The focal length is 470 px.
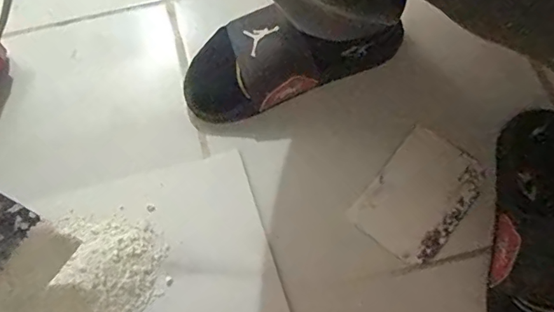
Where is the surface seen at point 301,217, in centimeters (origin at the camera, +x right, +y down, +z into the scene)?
(2.4, 6.6, 50.9)

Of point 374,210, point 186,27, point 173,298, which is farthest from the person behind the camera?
point 186,27

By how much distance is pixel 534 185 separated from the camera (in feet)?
1.58

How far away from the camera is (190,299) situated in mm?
463

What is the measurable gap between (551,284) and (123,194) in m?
0.42

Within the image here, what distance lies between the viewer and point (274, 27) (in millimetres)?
511

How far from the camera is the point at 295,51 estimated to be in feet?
1.69

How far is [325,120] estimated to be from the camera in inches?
21.84

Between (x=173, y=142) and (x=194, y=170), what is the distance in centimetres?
4.4

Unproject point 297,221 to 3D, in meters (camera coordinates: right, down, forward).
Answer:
(0.020, 0.070, 0.507)

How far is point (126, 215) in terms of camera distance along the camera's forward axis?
48.6 cm

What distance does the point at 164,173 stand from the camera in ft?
1.70

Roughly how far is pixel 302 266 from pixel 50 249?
24.5 cm

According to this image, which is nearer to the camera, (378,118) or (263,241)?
(263,241)

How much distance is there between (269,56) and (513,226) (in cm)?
29.1

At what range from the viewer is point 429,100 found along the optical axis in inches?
22.62

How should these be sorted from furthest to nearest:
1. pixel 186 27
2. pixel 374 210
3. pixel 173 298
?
pixel 186 27 → pixel 374 210 → pixel 173 298

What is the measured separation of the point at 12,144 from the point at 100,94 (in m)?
0.12

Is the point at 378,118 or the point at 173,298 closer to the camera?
the point at 173,298

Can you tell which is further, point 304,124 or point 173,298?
point 304,124

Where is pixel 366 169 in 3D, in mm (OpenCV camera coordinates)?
(96, 15, 537)

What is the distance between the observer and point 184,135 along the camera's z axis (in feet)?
1.77

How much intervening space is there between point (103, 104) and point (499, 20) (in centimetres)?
41.3
